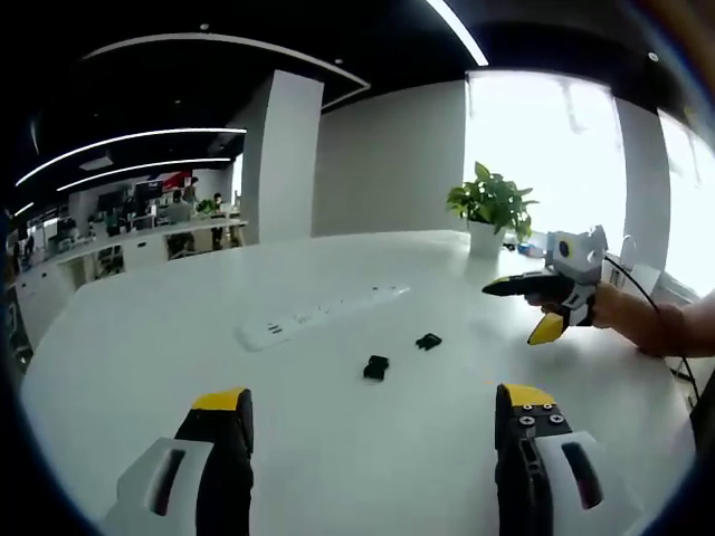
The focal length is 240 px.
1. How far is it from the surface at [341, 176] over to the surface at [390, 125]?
Around 1.04 metres
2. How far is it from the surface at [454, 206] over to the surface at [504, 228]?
Around 0.23 metres
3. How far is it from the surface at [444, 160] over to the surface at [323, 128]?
Around 2.11 metres
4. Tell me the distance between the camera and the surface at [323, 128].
Around 3.14 metres
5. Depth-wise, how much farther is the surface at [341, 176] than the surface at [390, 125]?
Around 0.67 metres
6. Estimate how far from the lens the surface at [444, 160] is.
Around 2.18 metres
